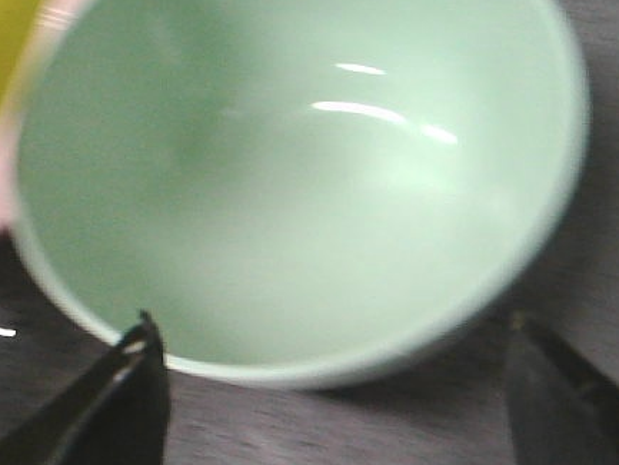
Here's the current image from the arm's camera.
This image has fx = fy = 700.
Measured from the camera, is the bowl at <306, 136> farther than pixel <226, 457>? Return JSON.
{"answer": true}
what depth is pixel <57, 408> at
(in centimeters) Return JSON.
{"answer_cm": 9.1}
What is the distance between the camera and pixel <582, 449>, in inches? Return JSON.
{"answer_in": 3.7}
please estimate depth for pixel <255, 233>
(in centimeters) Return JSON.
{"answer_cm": 30.9}
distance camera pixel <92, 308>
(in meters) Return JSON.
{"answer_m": 0.227}
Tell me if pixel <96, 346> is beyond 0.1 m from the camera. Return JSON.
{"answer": true}
